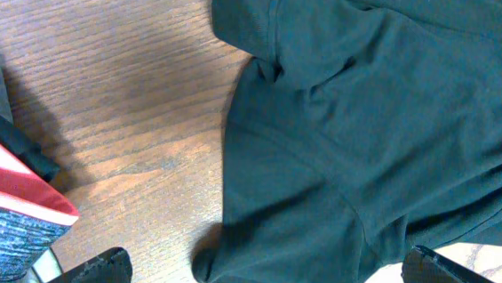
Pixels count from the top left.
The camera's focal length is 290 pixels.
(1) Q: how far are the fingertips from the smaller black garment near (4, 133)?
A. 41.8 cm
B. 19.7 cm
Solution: B.
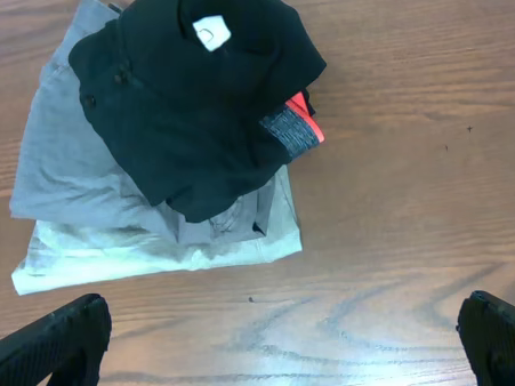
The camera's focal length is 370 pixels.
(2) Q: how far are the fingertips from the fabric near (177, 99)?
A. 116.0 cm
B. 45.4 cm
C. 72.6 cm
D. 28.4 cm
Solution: D.
